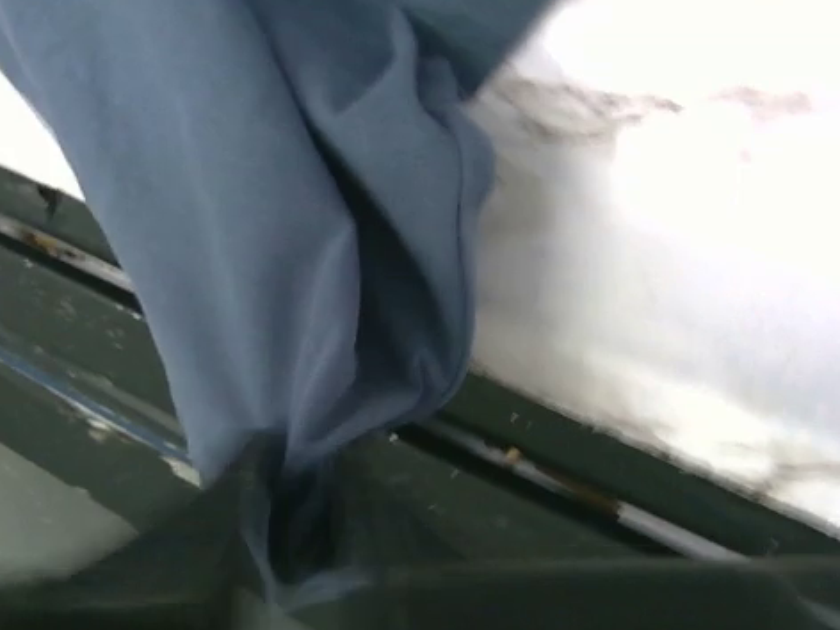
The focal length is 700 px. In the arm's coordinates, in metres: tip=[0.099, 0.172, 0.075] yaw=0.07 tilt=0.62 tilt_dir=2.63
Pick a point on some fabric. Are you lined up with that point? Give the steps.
Fabric: at (250, 84)
Spot straight below the gripper: (427, 318)
Error right in the picture ≈ -0.032 m
Error up in the picture ≈ 0.064 m
Picture right, in the arm's axes = (cos(yaw), sin(yaw)) = (cos(0.07), sin(0.07)) = (0.998, 0.070)
Picture up, in the arm's axes = (-sin(yaw), cos(yaw)) = (-0.070, 0.998)
Move = error right * picture right + error up * picture up = -0.032 * (0.998, 0.070) + 0.064 * (-0.070, 0.998) = (-0.036, 0.062) m
Target = tip + move = (0.099, 0.172) + (-0.036, 0.062) = (0.063, 0.234) m
Length of the move = sqrt((-0.036)^2 + 0.062^2) = 0.072 m
Lined up (within 0.02 m)? 0.072 >= 0.02, so no
